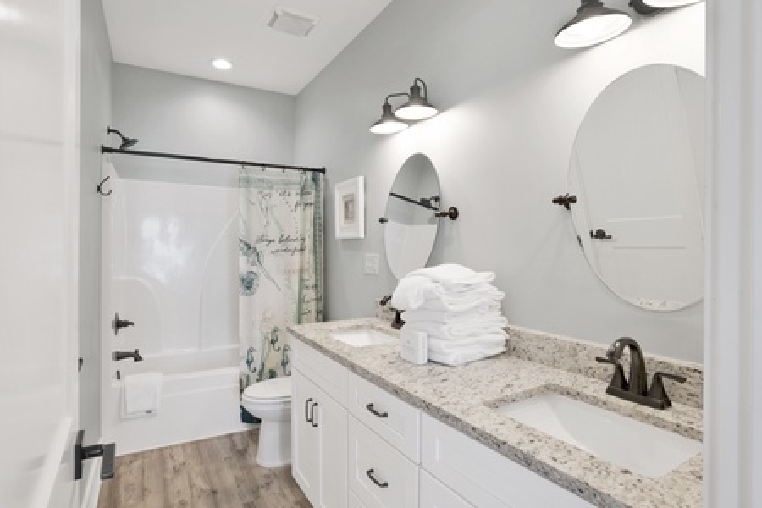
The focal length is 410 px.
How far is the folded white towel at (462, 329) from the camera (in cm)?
151.9
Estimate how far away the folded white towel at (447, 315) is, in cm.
153.5
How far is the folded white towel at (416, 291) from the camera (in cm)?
151.2
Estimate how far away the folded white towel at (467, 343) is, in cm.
149.6
